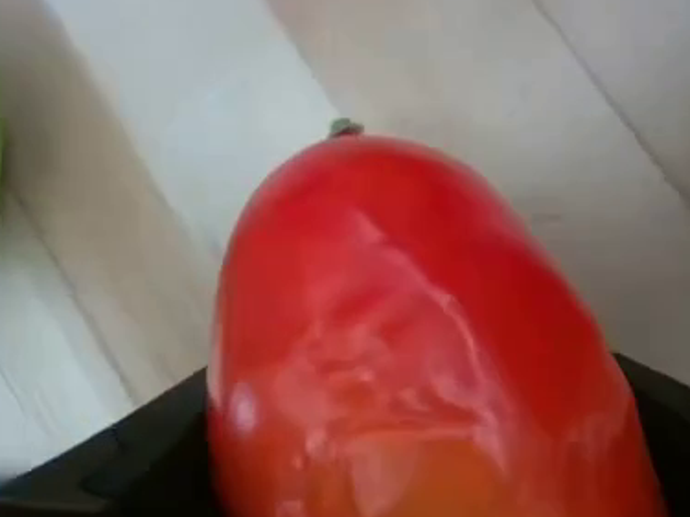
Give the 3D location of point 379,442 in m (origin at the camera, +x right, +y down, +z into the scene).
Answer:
(0.004, 0.020, 0.065)

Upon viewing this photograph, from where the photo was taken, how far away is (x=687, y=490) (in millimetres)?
74

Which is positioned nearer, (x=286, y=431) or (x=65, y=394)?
(x=286, y=431)

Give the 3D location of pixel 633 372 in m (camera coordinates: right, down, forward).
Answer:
(0.046, 0.018, 0.092)

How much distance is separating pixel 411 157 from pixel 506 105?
4.8 cm

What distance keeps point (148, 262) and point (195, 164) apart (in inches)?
1.03

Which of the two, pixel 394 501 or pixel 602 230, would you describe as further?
pixel 602 230

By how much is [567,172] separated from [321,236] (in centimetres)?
6.3

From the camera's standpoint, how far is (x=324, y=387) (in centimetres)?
6.8

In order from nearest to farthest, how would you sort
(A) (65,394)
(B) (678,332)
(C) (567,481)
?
(C) (567,481)
(B) (678,332)
(A) (65,394)

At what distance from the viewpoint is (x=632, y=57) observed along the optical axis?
0.112 meters

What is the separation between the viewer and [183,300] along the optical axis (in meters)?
0.141

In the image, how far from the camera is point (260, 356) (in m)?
0.073

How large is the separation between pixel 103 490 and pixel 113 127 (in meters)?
0.106

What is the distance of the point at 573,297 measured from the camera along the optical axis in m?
0.075

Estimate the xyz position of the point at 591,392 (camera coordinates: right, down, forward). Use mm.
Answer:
(29, 16, 68)

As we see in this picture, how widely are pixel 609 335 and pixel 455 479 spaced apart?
0.066m

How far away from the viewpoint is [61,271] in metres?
0.151

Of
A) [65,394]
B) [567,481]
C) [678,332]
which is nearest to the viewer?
[567,481]

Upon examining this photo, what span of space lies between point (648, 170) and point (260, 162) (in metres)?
0.080

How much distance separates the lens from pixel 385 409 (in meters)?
0.066

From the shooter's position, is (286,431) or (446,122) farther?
(446,122)

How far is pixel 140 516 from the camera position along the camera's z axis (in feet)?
0.216
